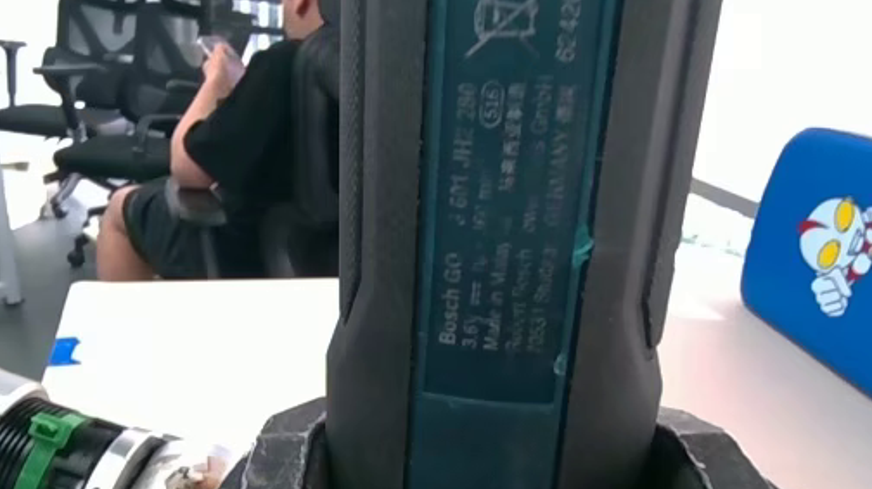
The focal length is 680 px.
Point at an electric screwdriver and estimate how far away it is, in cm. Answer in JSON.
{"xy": [511, 225], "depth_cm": 5.9}
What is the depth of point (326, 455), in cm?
7.7
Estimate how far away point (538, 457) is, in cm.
6.5
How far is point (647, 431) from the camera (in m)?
0.071
